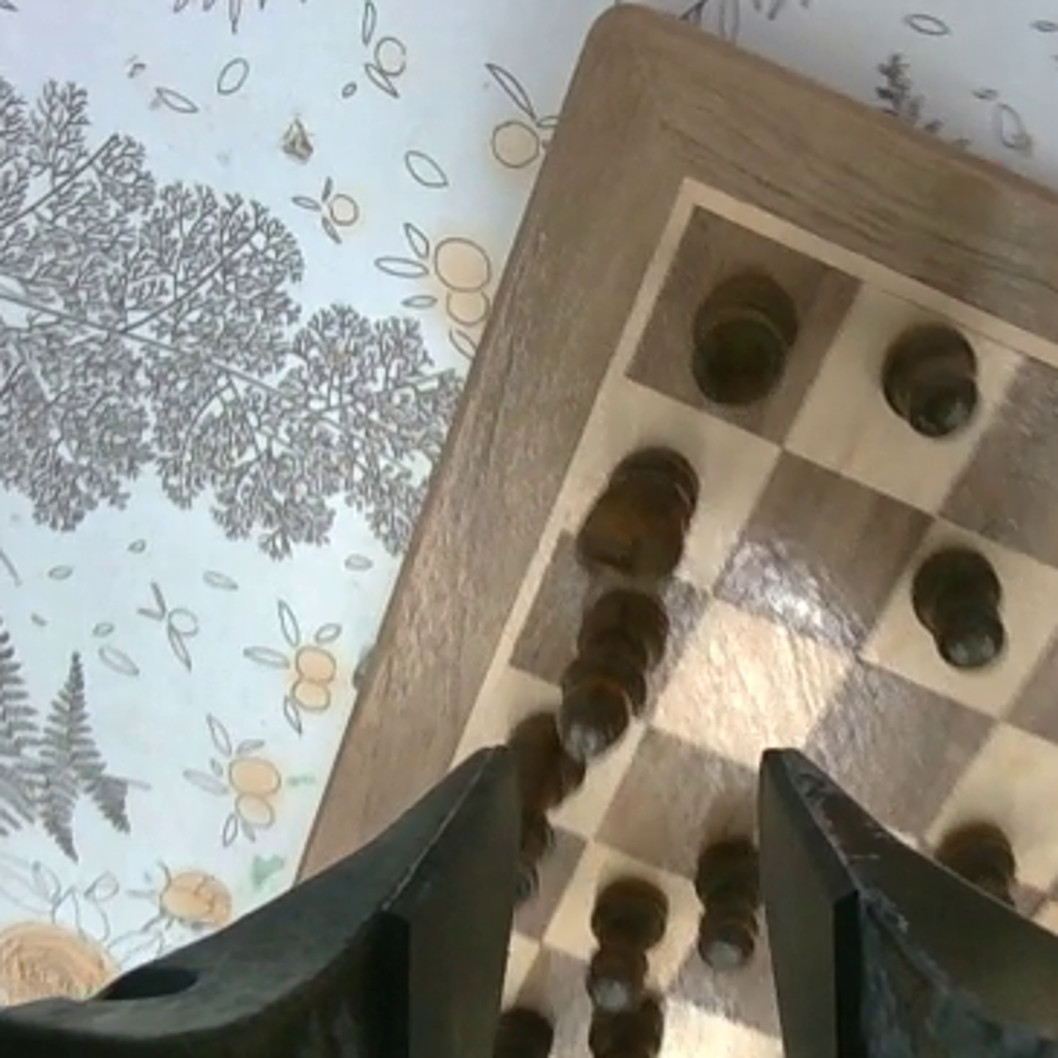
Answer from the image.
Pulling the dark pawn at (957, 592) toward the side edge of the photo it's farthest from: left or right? left
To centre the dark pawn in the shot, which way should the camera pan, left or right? right
